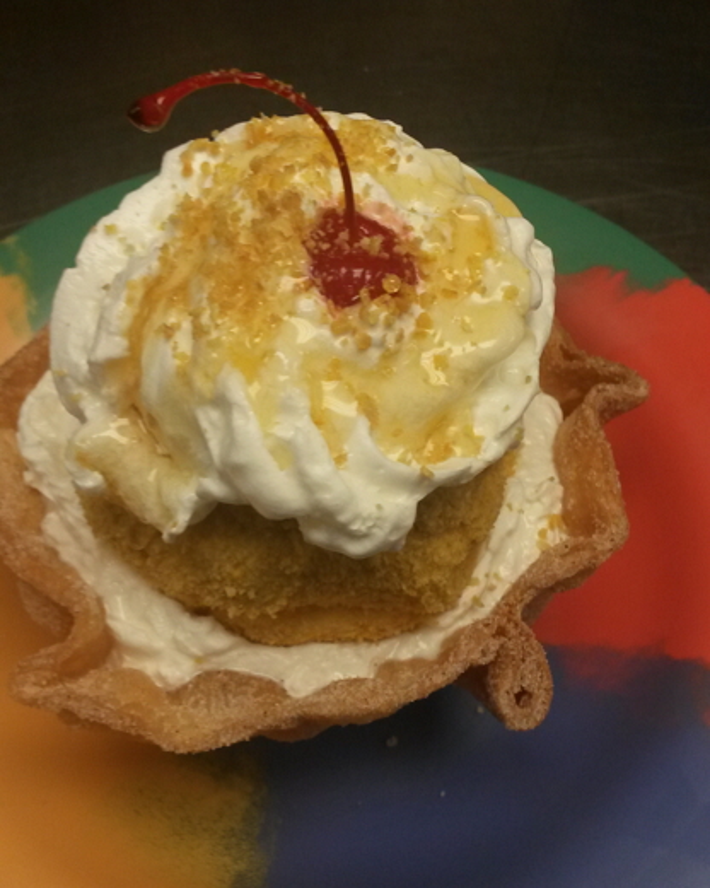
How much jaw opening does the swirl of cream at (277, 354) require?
Close to 9.1 centimetres.
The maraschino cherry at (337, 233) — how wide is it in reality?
Best guess: 1.7 centimetres.
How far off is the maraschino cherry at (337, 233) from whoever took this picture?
Somewhere near 23.9 centimetres.
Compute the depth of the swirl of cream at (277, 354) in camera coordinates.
Roughly 23.1 centimetres.
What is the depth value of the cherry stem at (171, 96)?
Approximately 22.0 centimetres.
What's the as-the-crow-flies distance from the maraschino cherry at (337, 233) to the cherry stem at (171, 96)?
My estimate is 3.8 centimetres.
